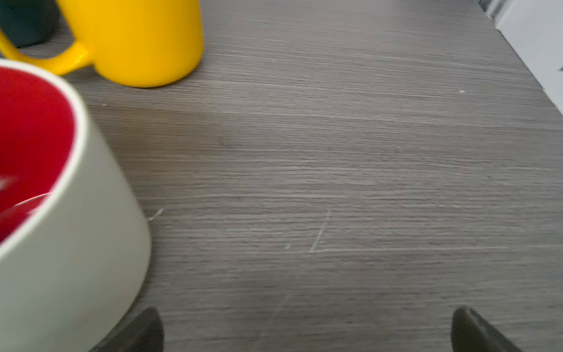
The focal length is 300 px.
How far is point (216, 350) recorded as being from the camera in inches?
5.54

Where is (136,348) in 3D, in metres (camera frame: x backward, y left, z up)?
(-0.085, 0.037, -0.041)

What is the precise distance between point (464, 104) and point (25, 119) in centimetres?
29.5

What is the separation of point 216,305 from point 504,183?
8.15 inches

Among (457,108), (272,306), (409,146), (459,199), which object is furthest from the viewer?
(457,108)

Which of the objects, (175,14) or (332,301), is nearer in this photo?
(332,301)

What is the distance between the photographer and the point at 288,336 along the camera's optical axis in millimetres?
145

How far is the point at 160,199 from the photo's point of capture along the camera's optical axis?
17.8cm

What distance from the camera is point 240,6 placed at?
0.299 metres

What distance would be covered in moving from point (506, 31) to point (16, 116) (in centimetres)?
53.5

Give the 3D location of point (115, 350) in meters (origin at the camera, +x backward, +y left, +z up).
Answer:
(-0.079, 0.039, -0.039)

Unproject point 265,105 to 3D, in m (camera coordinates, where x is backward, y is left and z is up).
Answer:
(-0.225, 0.012, 0.050)

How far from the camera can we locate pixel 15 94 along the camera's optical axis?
0.399ft

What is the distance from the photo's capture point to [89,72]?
0.748ft

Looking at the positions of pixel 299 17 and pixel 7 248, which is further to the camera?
pixel 299 17

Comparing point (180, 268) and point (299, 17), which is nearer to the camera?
point (180, 268)

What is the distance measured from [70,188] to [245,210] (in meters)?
0.094

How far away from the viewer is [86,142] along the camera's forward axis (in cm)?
9.9

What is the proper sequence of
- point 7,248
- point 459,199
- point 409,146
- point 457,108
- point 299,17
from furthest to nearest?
point 299,17 > point 457,108 > point 409,146 > point 459,199 > point 7,248

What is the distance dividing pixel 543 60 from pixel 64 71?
489 millimetres

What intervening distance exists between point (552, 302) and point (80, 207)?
0.758 feet

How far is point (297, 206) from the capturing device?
181 millimetres

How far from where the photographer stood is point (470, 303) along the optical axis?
15.7cm
